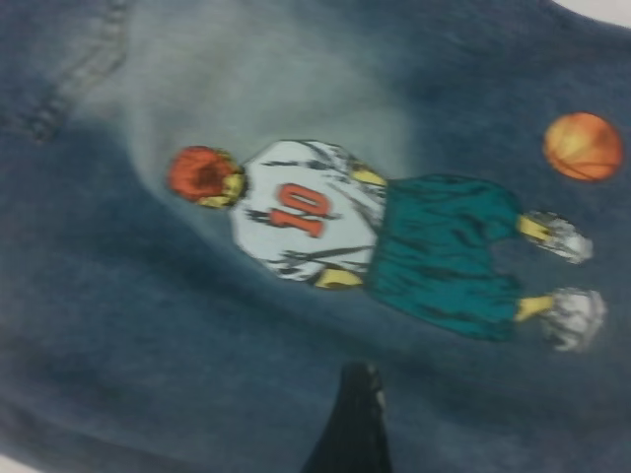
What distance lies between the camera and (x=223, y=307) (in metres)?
0.235

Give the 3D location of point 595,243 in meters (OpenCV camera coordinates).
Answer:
(0.113, 0.001, 0.239)

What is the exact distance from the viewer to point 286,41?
25.7 cm

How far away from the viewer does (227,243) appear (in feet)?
0.819

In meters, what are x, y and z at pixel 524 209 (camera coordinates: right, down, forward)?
(0.087, -0.013, 0.245)

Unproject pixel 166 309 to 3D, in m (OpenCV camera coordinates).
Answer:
(-0.056, 0.026, 0.233)

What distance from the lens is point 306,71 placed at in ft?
0.845

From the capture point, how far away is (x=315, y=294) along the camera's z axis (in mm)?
242

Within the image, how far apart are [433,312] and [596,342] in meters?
0.061

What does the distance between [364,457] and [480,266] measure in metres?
0.163

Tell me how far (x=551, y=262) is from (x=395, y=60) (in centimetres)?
10.6

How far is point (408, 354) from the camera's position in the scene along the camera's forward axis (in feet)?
0.763

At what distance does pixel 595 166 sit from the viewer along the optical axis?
0.247m

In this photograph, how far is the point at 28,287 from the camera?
233 millimetres

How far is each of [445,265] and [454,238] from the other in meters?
0.012

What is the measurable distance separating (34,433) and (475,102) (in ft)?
0.723

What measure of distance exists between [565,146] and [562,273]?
0.177 ft

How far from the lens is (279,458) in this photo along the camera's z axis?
21.3 centimetres
